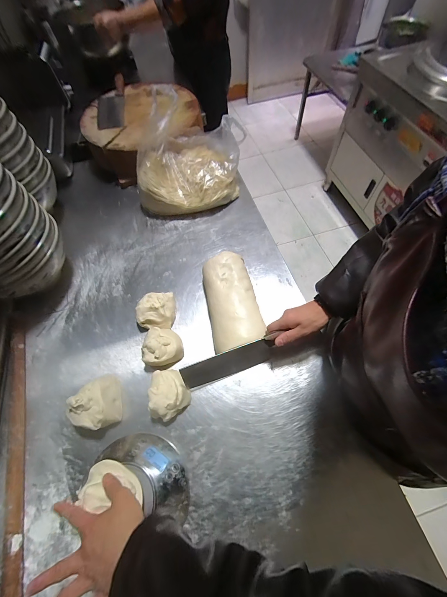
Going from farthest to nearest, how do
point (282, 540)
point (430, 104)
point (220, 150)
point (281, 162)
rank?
point (281, 162) > point (430, 104) > point (220, 150) > point (282, 540)

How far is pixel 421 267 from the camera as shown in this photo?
195 millimetres

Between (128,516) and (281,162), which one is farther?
(281,162)

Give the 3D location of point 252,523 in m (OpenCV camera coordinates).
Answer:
(0.049, 0.382, 0.402)

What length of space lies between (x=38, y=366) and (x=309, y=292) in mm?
1362

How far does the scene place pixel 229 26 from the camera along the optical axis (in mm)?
1887

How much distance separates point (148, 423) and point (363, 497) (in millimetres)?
424

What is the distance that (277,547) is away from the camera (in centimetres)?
38.4

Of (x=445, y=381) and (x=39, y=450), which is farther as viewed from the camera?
(x=39, y=450)

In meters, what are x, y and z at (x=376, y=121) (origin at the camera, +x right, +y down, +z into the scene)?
(0.797, -0.922, 1.233)

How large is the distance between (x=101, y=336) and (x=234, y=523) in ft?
1.508

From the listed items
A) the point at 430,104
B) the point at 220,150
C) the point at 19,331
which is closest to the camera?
the point at 19,331

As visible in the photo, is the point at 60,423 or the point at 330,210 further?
the point at 330,210

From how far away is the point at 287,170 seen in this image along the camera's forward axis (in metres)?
1.946

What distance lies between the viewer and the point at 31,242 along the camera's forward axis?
48.7 cm

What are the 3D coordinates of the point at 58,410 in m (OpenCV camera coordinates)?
(-0.347, 0.235, 0.499)

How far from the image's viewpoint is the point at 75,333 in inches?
22.52

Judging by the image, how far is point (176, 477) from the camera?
41.8 centimetres

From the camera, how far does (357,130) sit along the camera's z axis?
133.2 cm

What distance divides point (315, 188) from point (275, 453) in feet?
6.174

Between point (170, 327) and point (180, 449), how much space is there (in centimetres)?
25.1

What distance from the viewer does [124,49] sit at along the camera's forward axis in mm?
1023

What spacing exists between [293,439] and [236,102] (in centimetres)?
277.2
